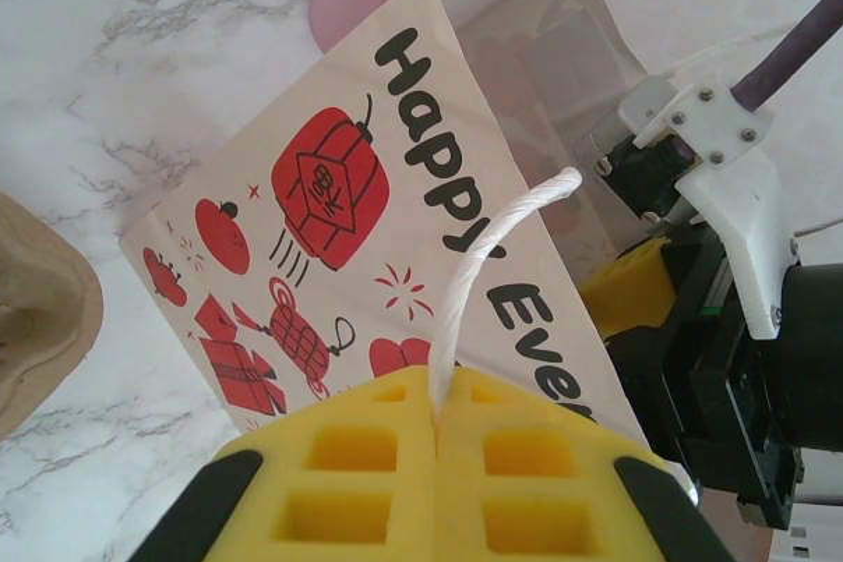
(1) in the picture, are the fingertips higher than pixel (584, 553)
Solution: yes
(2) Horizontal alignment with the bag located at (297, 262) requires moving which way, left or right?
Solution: left
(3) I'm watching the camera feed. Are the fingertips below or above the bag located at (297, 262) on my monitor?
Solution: below
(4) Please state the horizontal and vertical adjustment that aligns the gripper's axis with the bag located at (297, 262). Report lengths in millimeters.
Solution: 56 millimetres left and 46 millimetres down
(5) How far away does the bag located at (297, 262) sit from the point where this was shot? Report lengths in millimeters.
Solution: 215 millimetres
